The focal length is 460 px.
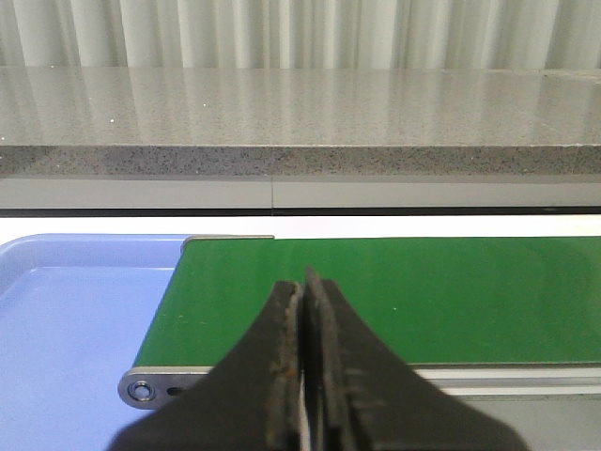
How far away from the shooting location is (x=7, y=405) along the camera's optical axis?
1.051ft

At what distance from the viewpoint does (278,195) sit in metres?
0.59

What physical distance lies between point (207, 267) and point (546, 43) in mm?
1002

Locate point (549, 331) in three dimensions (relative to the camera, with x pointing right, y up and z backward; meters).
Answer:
(0.156, -0.080, -0.292)

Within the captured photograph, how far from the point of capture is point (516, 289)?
33.2cm

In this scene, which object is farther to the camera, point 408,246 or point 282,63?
point 282,63

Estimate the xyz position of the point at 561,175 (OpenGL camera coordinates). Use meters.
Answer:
(0.325, 0.037, -0.581)

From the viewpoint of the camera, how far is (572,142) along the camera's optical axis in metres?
0.56

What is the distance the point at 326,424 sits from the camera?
0.07 meters

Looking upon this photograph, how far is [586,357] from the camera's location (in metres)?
0.27

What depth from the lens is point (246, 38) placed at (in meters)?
1.00

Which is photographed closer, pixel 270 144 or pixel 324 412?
pixel 324 412

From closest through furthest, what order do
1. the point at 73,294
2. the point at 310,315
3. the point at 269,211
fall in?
the point at 310,315
the point at 73,294
the point at 269,211

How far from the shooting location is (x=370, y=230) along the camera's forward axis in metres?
0.55

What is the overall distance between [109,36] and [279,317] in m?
1.07

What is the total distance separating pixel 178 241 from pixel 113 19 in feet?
2.41

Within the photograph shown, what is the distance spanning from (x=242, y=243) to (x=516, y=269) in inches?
8.62

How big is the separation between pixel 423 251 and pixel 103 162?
1.302 feet

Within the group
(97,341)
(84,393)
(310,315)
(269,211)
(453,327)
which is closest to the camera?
(310,315)

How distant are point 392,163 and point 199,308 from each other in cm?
33.6

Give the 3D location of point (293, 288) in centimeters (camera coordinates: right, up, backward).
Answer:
(-0.2, -1.9, -10.6)

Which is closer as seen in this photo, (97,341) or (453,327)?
(453,327)

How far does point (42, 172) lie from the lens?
0.57 metres
